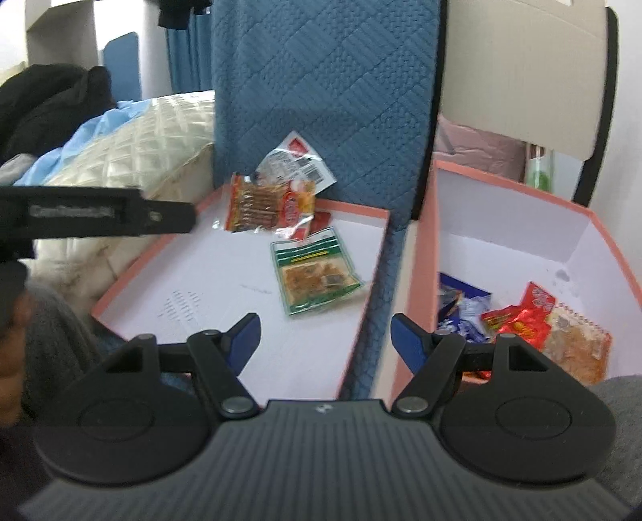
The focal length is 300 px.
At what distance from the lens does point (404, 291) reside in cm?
36.9

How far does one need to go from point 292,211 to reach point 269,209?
1.42 inches

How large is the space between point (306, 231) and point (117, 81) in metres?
1.633

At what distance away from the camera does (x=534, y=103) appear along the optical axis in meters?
0.322

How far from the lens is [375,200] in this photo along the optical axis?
17.79 inches

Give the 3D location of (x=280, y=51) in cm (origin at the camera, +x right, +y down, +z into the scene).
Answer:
(-7.0, -30.2, 35.2)

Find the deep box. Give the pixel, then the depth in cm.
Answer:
[522, 225], 38.8 cm

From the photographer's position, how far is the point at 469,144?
33.42 inches

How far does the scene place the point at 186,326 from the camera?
321 mm

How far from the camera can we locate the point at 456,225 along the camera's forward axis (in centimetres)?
42.1

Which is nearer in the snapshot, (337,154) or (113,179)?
(113,179)

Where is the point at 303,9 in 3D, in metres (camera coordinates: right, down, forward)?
(-0.035, -0.348, 0.306)

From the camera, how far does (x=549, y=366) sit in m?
0.063

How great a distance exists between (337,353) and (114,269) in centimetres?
31.1

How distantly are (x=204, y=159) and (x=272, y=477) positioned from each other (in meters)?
0.512

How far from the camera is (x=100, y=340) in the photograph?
0.894ft

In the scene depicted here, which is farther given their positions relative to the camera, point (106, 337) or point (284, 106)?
point (284, 106)
